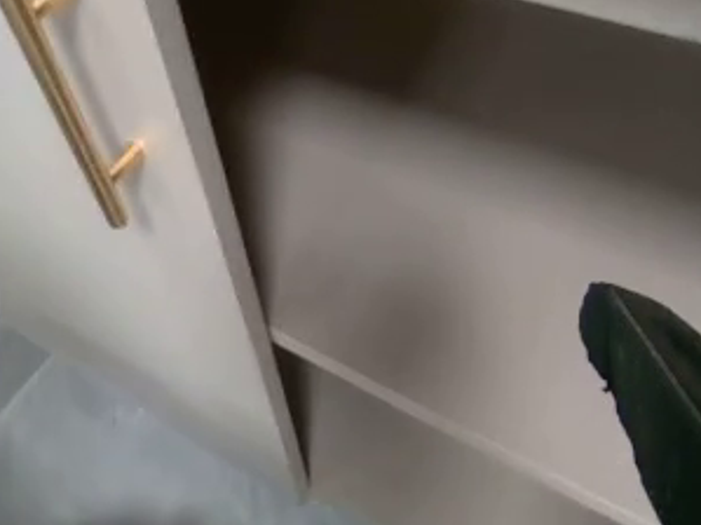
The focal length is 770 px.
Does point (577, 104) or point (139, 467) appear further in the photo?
point (139, 467)

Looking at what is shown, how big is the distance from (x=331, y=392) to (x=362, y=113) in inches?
11.88

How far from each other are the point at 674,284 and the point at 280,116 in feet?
0.998

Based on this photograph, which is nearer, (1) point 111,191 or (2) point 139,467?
(1) point 111,191

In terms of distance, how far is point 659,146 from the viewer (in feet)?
1.936

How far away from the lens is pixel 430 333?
1.660 ft

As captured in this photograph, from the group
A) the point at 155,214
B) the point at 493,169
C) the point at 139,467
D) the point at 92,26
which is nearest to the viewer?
the point at 92,26

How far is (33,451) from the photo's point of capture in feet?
2.955

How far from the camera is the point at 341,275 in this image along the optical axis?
20.98 inches

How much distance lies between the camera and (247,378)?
537 mm

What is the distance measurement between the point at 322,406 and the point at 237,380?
233mm

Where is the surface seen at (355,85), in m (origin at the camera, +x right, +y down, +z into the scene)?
(0.001, -0.138, 0.620)

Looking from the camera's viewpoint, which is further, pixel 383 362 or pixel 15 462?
pixel 15 462

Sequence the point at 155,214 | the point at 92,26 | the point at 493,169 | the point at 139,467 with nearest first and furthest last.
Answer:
the point at 92,26
the point at 155,214
the point at 493,169
the point at 139,467

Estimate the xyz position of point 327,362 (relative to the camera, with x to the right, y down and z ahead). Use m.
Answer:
(-0.017, 0.065, 0.499)

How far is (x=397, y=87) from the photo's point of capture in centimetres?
61.8

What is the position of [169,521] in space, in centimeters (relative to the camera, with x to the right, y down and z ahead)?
(-20.8, 29.9, 84.5)

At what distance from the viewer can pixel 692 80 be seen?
2.052ft

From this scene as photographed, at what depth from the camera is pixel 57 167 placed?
16.75 inches

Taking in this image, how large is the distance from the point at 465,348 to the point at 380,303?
6.2cm

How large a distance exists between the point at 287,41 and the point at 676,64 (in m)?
0.301

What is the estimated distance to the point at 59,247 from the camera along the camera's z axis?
54.4 cm

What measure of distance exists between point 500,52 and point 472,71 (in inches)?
1.24
